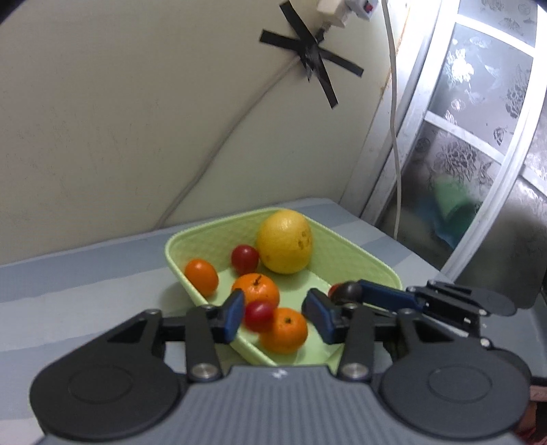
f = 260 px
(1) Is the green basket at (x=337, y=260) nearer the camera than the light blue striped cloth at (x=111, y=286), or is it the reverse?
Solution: The light blue striped cloth.
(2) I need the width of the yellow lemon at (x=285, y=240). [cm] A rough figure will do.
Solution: About 6 centimeters.
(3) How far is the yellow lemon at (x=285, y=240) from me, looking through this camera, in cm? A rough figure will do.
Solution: About 24 centimeters.
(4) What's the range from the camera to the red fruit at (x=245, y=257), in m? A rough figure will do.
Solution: About 0.25 meters.
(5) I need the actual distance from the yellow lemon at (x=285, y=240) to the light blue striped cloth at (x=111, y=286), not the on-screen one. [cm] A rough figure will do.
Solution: About 18 centimeters.
